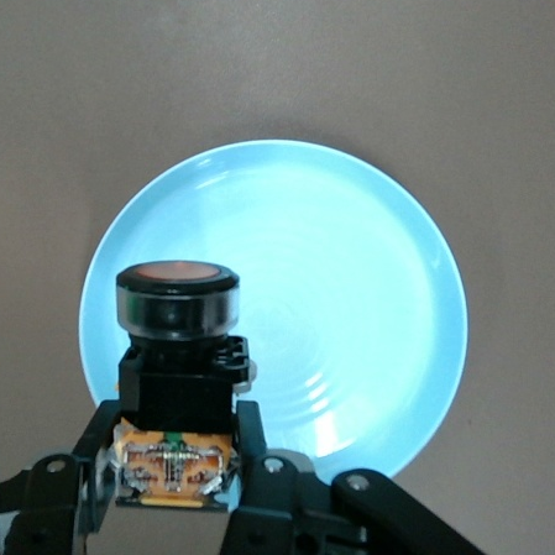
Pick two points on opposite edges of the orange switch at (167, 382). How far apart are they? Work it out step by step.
True size ≈ 3.7 cm
Edges: (119, 380), (249, 386)
Apparent size = √((249 − 119)² + (386 − 380)²) = 130 px
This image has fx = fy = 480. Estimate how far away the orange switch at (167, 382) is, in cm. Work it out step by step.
Depth = focal length × true size / apparent size = 480 × 3.7 / 130 = 13.7 cm
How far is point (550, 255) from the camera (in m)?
0.24
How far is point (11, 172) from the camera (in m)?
0.25
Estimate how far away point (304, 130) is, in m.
0.24
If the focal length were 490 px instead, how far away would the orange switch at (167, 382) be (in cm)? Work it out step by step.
Depth = focal length × true size / apparent size = 490 × 3.7 / 130 = 13.9 cm
